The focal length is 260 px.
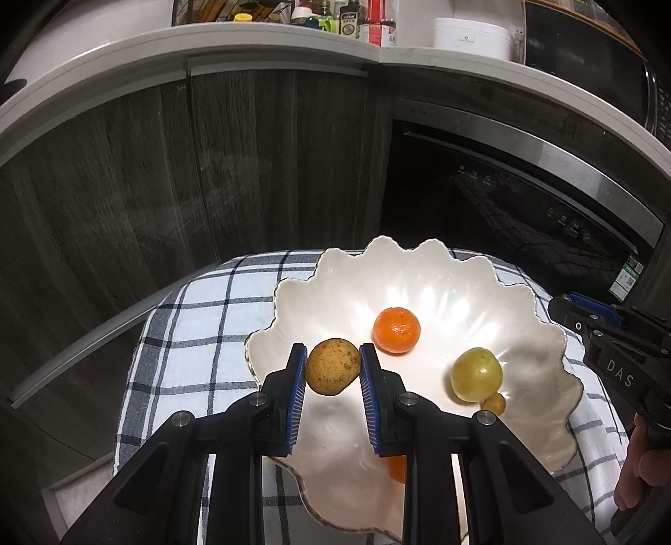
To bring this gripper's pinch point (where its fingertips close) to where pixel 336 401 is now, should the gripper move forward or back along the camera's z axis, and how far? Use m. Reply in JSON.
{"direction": "forward", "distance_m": 0.069}

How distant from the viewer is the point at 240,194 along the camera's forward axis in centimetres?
38.1

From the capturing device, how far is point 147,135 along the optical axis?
225 millimetres

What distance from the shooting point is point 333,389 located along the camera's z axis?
0.329 ft

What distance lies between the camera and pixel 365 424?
18.6 centimetres

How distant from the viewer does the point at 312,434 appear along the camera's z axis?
0.17 meters

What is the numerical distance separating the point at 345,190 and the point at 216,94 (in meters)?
0.35

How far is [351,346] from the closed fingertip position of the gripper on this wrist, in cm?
2.5

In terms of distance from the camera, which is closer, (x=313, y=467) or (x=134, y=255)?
(x=313, y=467)

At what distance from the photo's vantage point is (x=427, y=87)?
1.199 feet

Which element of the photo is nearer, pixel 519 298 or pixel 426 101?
pixel 519 298

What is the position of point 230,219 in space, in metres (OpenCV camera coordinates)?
(-0.167, -0.109, 0.394)

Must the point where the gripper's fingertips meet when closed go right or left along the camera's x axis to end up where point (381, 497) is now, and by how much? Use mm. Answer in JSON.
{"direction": "right", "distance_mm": 33}

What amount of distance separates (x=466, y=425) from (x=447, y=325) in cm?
21.5

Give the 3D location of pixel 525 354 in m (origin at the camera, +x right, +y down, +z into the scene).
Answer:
(0.198, 0.072, 0.203)

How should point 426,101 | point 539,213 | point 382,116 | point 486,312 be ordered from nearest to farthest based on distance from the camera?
point 486,312, point 539,213, point 426,101, point 382,116

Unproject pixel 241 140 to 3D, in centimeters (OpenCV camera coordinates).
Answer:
(-13.6, -21.8, 32.8)

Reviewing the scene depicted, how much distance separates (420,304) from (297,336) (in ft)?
0.46

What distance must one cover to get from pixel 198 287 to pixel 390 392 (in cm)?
29.1

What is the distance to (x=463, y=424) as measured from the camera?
0.212 ft

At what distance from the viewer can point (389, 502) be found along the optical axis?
4.96 inches

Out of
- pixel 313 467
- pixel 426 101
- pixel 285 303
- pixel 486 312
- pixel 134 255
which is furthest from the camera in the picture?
pixel 426 101

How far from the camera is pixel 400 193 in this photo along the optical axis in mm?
549

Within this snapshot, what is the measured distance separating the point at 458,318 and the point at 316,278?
0.16m

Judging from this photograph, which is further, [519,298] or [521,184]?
[521,184]

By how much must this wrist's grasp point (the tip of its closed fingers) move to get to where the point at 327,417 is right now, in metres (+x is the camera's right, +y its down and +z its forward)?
(-0.004, 0.071, 0.055)

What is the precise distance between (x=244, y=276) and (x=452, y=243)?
428 mm
